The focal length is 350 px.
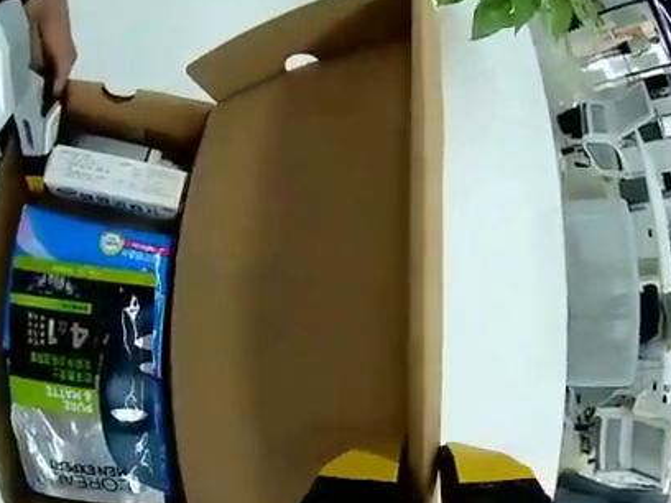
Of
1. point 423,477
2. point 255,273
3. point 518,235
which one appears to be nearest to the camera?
point 423,477

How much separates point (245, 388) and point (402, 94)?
0.522 feet

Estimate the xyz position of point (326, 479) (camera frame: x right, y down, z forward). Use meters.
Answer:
(-0.005, 0.060, 0.078)

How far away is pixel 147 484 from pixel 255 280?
170mm

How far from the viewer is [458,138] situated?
497mm

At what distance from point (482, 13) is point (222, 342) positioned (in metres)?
0.508

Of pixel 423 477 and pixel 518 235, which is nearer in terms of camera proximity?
pixel 423 477

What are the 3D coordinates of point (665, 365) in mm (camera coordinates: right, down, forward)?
(2055, 690, 1362)

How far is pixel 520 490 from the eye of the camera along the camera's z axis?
0.061 metres

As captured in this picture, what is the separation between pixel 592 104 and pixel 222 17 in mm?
2352

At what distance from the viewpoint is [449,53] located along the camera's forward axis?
533mm

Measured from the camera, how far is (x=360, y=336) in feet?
0.437

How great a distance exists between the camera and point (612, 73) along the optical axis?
314.5cm

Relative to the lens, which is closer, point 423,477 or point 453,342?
point 423,477

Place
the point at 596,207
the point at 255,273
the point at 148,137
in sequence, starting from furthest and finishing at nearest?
the point at 596,207 → the point at 148,137 → the point at 255,273

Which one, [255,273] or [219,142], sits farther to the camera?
[219,142]

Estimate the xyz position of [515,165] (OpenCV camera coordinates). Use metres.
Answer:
(0.331, -0.172, 0.580)

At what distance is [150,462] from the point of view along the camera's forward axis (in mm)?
181

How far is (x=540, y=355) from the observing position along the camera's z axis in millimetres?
532

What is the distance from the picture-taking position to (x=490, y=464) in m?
0.076

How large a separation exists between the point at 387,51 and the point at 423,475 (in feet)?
0.624

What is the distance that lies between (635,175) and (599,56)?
9.214 feet

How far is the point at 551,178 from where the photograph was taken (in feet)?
2.188
